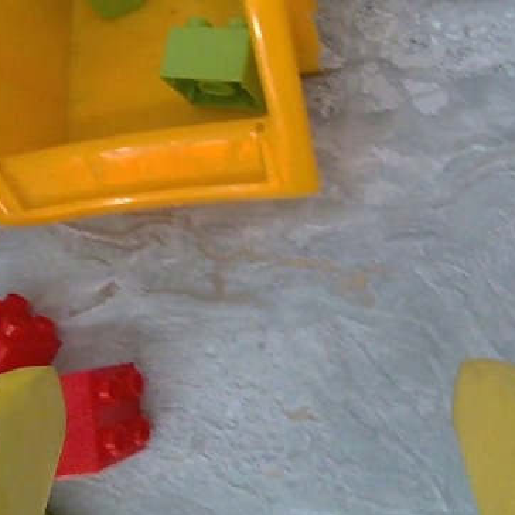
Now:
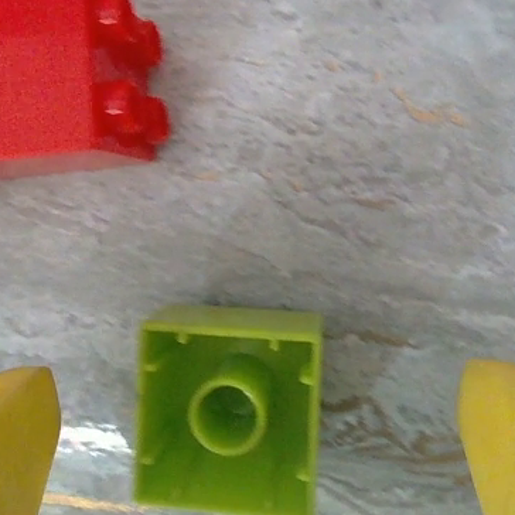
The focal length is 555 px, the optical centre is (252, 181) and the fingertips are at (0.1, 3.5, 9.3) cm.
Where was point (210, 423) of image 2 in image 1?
out of view
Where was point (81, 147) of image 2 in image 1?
[92, 473]
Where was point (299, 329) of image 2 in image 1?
out of view
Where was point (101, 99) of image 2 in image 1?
[102, 440]
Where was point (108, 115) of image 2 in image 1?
[106, 448]
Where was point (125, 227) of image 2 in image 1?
[131, 492]
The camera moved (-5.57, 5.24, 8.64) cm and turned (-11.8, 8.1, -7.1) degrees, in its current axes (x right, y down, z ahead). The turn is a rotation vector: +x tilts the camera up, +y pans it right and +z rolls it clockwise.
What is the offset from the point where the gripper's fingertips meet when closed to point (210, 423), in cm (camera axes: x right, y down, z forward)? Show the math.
In image 1: out of view, so can't triangulate
Estimated depth ≈ 10.3 cm
Right of the camera = (x - centre x) · depth / focal length = (210 - 252) · 10.3 / 555 = -0.8 cm
Down from the camera = (y - centre y) · depth / focal length = (423 - 181) · 10.3 / 555 = 4.5 cm
From the fingertips = (right, down, depth) - fingertips = (-0.8, 4.5, 10.3) - (0.1, 3.5, 9.3) = (-0.9, 1.0, 1.0) cm
Would closing now pinch that exact spot? maybe
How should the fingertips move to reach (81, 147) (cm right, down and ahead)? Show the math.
In image 1: (92, 473)
Lens distortion: small
Without the rotation = (92, 473) rotated by (11.8, -8.1, 7.1) degrees = (-8, 326)
Parallax in y = 326 - 147 = 179 px
Pixels from centre = 326 - 181 = 145 px
Depth = (focal length · move down - pixels from centre · move ahead) / parallax = (555 · 5.24 - 145 · 8.64) / 179 = (2908.2 - 1252.8) / 179 = 1655.4 / 179 = 9.2 cm
Right of the camera = (x - centre x) · depth / focal length = (81 - 252) · 9.2 / 555 = -2.8 cm
Down from the camera = (y - centre y) · depth / focal length = (147 - 181) · 9.2 / 555 = -0.6 cm
From the fingertips = (right, down, depth) - fingertips = (-2.8, -0.6, 9.2) - (0.1, 3.5, 9.3) = (-2.9, -4.1, -0.1) cm
Would closing now pinch that exact spot? no
